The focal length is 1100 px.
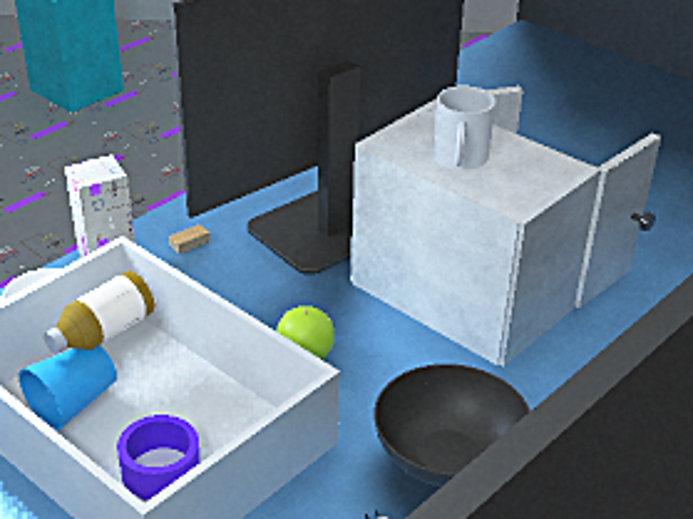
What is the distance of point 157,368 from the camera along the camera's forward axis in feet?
4.773

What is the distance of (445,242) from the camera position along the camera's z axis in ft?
4.742

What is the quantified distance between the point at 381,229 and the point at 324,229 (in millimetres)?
191

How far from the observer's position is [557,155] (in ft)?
4.839

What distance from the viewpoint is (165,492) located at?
44.44 inches

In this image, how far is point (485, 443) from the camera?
135.6cm

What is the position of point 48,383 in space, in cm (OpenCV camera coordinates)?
(-36.0, 15.0, 130.7)

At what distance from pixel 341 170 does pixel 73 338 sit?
0.507m

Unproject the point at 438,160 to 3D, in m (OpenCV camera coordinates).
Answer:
(0.119, -0.129, 1.452)

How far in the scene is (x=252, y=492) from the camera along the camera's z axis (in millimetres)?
1251

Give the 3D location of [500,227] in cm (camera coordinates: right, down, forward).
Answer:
(18.9, -3.9, 136.8)

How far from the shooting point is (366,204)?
152.0 centimetres

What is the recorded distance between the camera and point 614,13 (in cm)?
220.7

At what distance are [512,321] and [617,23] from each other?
994 mm

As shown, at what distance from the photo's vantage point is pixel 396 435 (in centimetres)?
134.7
